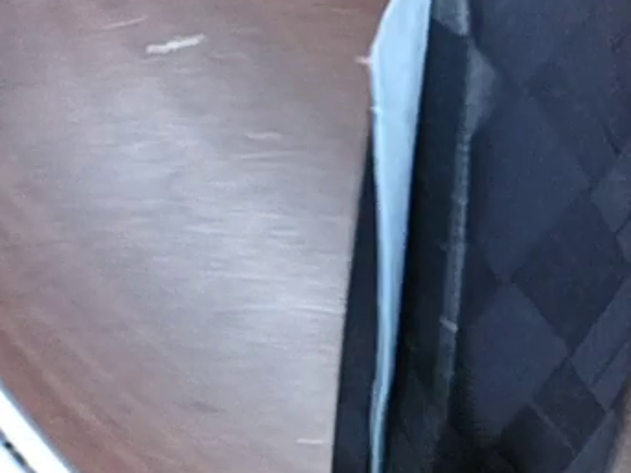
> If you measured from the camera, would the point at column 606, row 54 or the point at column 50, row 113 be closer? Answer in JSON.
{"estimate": "point at column 606, row 54"}
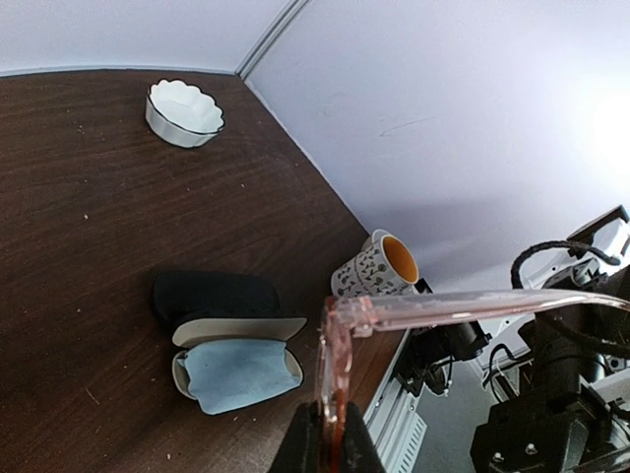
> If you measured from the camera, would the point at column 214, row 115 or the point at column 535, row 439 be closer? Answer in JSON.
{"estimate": "point at column 535, row 439"}
